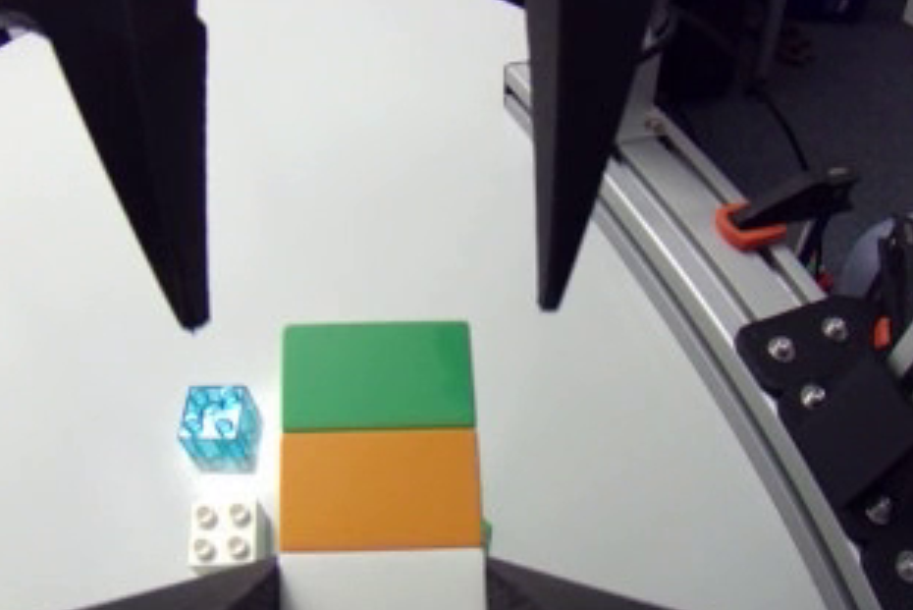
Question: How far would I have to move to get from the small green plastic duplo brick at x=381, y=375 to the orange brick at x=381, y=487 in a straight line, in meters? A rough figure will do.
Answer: approx 0.02 m

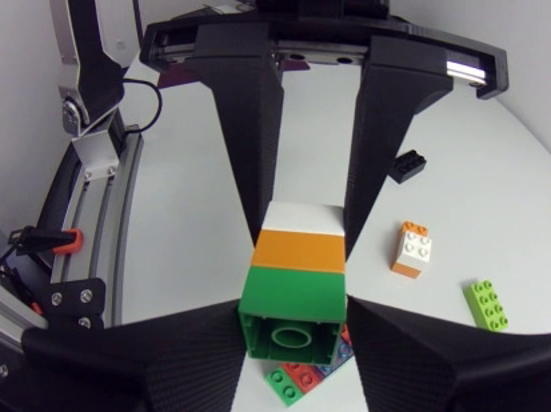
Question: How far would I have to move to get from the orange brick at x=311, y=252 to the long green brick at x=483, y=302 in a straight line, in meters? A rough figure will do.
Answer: approx 0.28 m

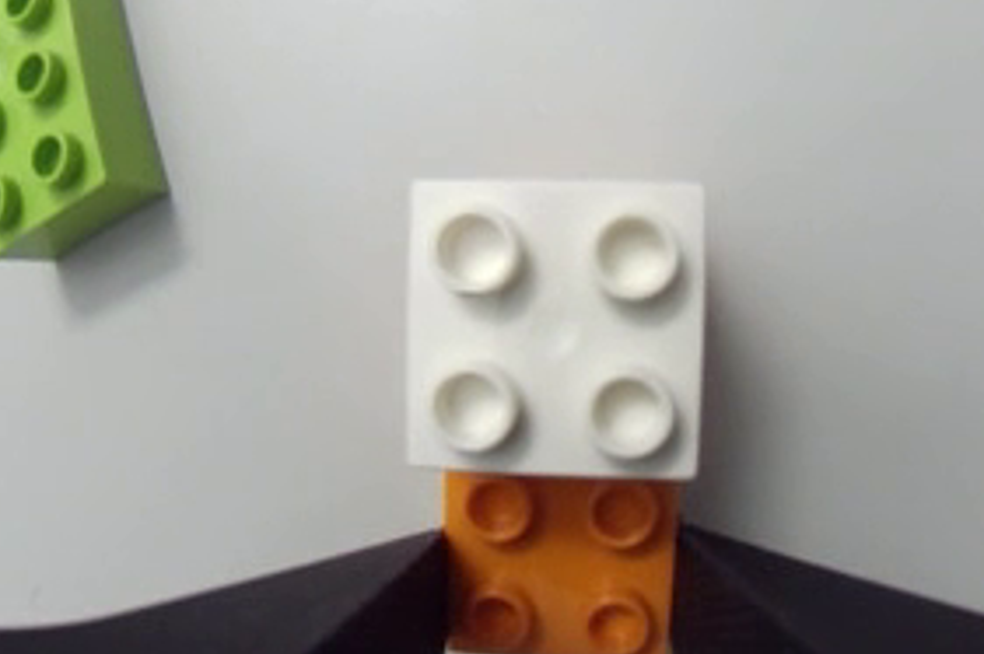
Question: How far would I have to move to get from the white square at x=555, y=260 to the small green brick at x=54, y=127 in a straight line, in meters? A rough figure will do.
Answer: approx 0.09 m

